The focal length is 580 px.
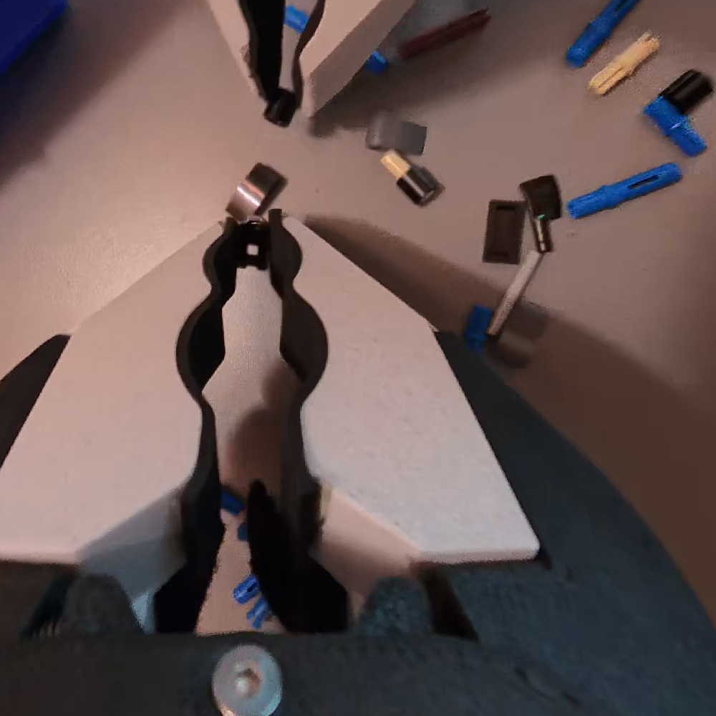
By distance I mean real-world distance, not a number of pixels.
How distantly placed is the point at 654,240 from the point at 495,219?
0.121 feet

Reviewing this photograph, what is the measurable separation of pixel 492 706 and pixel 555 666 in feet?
0.033

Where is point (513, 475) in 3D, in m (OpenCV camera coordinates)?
(0.018, 0.014, 0.079)

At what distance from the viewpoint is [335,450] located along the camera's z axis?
0.078 metres

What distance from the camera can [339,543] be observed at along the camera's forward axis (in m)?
0.073

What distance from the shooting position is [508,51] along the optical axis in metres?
0.150

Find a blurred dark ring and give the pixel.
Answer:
[257, 188]

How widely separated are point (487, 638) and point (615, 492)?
27 millimetres

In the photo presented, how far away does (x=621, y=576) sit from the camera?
0.071 metres

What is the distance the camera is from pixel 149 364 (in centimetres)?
8.5

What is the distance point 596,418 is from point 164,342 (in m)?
0.115

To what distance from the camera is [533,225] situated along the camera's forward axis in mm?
154

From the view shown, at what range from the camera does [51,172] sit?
6.39 inches

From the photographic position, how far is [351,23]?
104mm

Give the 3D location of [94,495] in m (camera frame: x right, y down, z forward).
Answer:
(-0.032, 0.016, 0.067)
